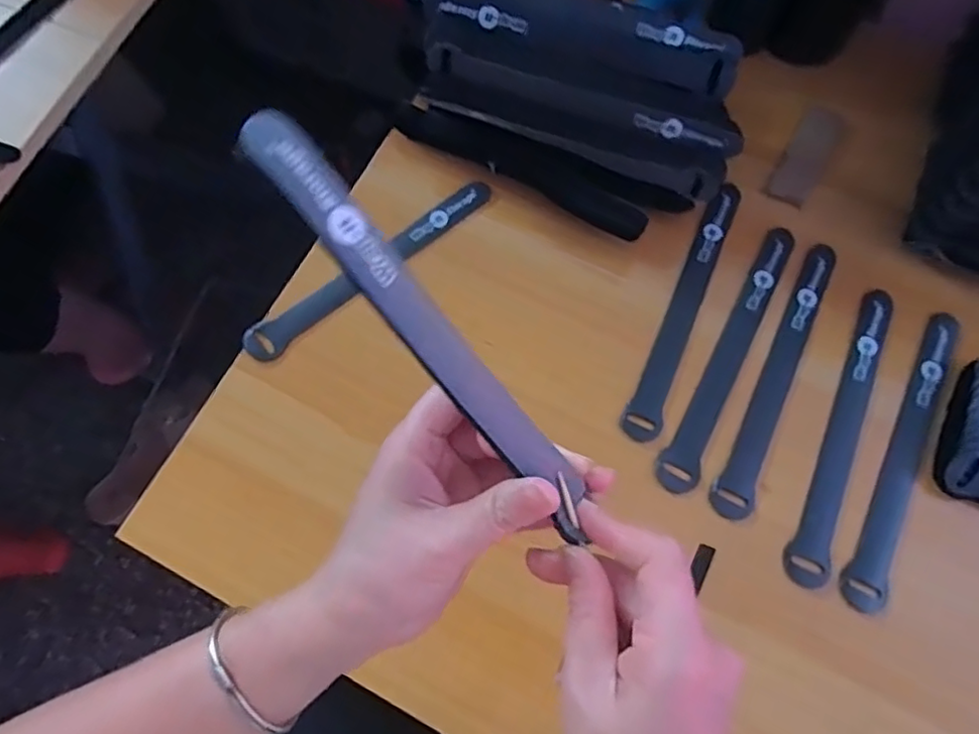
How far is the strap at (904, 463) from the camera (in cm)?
37.7
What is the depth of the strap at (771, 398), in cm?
39.1
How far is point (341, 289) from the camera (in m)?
0.416
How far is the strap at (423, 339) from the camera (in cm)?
22.7
